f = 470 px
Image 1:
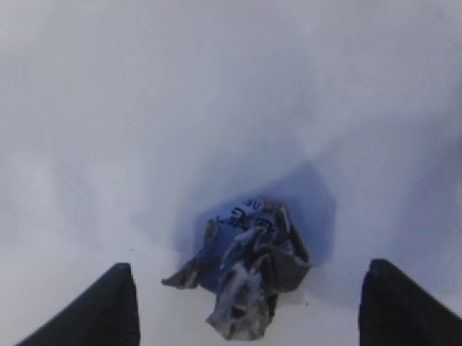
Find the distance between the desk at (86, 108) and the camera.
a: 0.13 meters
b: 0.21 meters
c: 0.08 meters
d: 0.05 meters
a
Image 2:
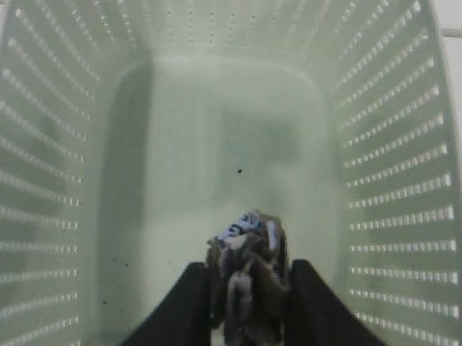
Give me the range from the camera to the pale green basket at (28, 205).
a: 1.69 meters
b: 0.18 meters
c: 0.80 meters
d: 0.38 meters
b
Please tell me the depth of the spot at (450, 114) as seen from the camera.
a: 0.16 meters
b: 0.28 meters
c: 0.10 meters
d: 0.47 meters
a
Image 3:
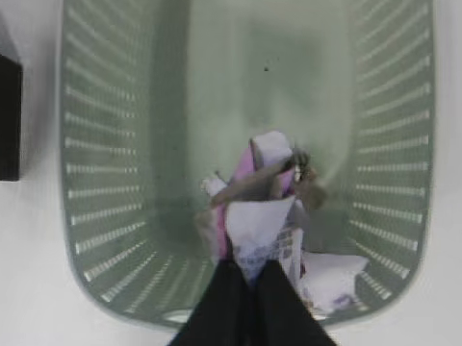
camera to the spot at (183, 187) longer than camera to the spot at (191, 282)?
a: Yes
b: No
a
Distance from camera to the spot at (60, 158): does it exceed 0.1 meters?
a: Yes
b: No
a
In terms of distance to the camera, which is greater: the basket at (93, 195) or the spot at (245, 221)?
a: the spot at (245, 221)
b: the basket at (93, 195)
b
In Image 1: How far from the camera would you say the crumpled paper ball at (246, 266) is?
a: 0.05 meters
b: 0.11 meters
b
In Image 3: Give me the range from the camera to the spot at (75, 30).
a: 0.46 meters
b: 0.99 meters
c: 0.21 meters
c
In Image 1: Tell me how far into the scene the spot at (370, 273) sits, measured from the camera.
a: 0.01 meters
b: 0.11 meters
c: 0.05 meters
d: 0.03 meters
b
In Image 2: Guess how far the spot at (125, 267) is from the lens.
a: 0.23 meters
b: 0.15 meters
a
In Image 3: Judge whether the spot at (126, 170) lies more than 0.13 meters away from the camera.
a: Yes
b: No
a
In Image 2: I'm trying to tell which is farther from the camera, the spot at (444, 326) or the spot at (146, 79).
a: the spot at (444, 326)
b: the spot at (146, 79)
b
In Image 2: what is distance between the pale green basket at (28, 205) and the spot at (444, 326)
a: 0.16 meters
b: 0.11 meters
a
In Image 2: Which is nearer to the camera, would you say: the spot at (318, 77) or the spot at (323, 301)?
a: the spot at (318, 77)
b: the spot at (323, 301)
b
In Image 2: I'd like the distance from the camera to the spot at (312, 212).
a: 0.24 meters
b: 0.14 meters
a
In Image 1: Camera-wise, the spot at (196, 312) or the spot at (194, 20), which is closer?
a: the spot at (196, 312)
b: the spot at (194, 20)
b
